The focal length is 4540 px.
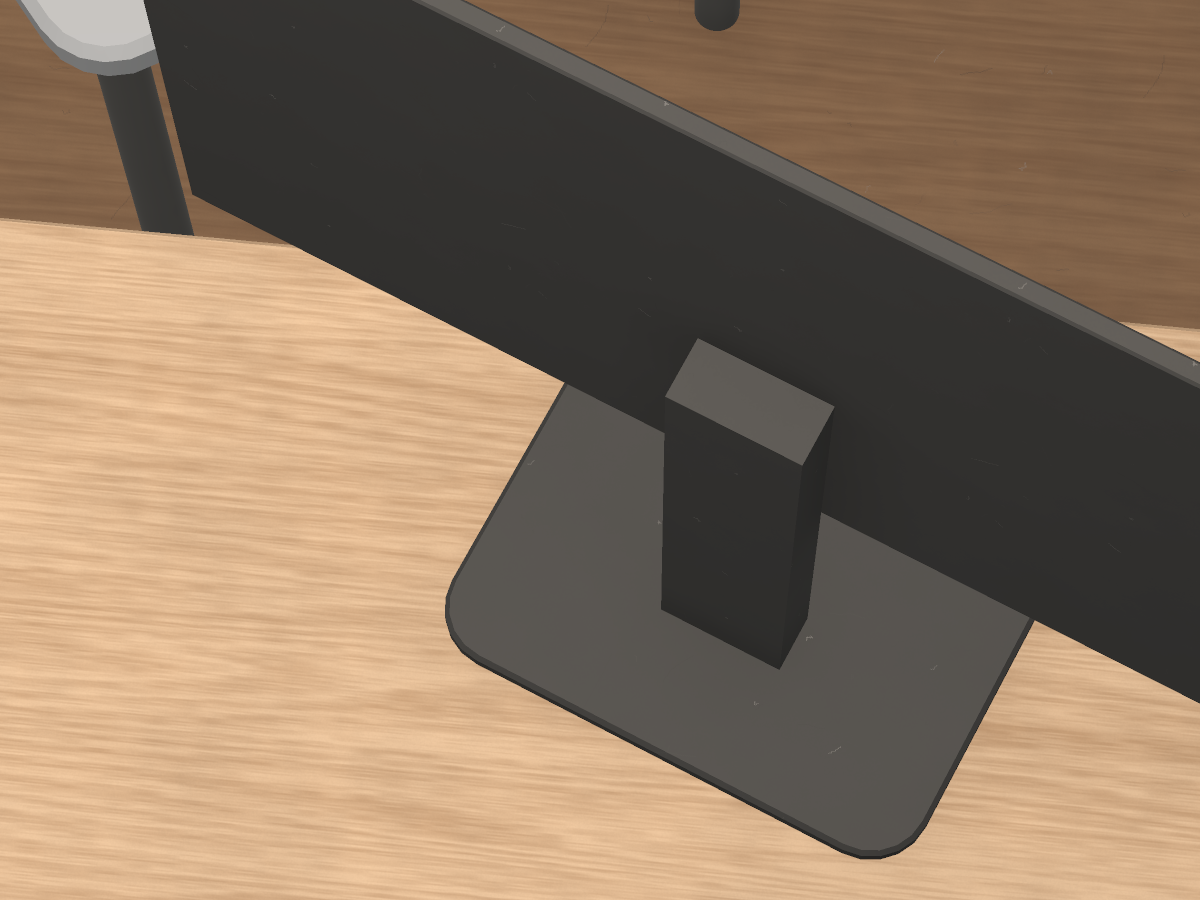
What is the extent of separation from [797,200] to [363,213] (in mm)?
281

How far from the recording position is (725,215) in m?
1.50

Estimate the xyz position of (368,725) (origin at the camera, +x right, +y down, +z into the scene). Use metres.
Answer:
(-0.095, 0.113, 1.868)

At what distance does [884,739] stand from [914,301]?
0.41m

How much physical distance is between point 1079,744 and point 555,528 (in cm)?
23.3

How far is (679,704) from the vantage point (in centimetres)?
185.9

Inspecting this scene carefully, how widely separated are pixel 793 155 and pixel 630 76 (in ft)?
0.37

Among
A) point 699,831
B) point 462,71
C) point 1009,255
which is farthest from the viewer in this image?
point 1009,255

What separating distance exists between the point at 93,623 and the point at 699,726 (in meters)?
0.26

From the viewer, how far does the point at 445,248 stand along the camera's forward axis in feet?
5.52

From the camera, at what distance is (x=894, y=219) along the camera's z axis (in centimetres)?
144.4

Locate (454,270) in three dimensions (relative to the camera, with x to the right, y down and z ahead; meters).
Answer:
(-0.054, -0.067, 1.699)

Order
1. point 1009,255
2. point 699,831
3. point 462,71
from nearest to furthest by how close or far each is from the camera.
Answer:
point 462,71 < point 699,831 < point 1009,255

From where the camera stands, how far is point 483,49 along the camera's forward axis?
147.7 centimetres

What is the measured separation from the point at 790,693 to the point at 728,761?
38mm

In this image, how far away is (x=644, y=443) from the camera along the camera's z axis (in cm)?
189.5

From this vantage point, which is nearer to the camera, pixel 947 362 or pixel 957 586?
pixel 947 362

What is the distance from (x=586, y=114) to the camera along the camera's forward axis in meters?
1.48

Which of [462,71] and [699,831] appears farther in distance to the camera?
[699,831]

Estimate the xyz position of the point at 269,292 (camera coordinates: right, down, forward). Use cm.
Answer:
(-14.0, -6.7, 192.8)

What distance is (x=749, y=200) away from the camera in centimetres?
147.8

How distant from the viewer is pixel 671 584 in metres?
1.83
